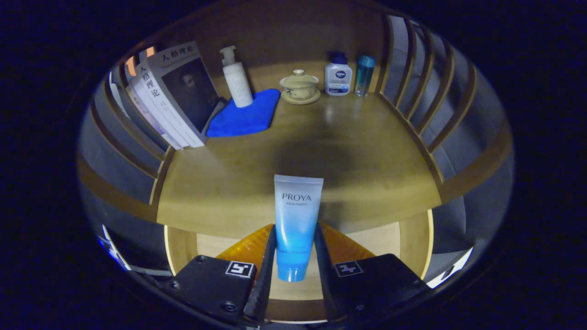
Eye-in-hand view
ok so point (362,215) and point (302,246), which one is further away from the camera in this shot
point (362,215)
Please determine whether point (304,200) is closer to the camera than point (192,119).
yes
Quick one: depth of point (354,218)?
~16.5 cm
Can you tell how far point (357,79) is from the camera?
~27.4 cm
Is point (324,85) less than 10 cm from the camera?
no
